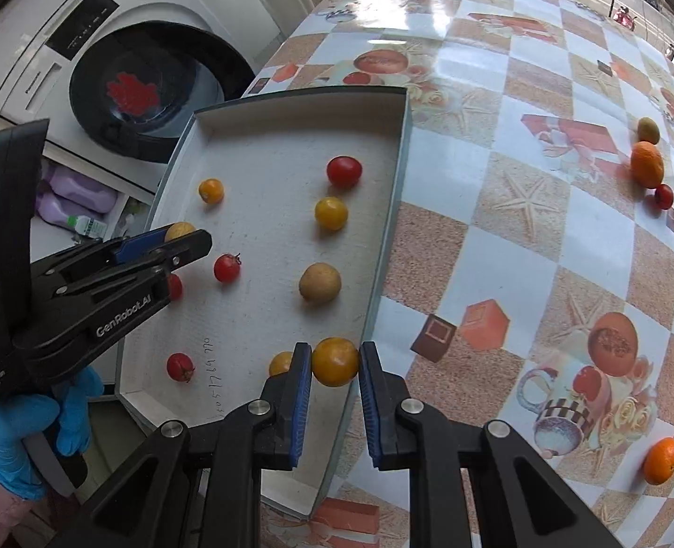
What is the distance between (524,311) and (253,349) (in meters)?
0.183

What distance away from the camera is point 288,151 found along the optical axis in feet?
0.726

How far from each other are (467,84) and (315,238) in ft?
0.607

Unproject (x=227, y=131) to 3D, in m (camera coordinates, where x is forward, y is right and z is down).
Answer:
(0.249, -0.109, -0.143)

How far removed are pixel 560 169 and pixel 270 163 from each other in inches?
9.04

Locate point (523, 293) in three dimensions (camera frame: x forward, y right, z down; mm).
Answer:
(152, 115, 12)

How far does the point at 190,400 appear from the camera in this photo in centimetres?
20.4

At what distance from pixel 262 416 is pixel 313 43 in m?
0.354

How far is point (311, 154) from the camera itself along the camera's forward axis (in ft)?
0.700

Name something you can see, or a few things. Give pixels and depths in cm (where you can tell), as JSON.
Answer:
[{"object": "yellow cherry tomato", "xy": [334, 361], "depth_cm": 11.1}, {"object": "small red tomato", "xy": [663, 195]}]

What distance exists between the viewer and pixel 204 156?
256 mm

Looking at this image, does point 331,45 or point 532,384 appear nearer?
point 532,384

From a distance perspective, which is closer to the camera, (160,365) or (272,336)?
(272,336)

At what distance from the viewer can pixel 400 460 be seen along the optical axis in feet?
0.206

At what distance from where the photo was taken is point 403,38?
217 millimetres

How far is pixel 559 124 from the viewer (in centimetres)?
15.7

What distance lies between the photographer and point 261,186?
22.2cm

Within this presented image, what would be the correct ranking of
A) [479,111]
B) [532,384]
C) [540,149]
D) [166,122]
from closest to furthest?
[532,384] → [540,149] → [479,111] → [166,122]
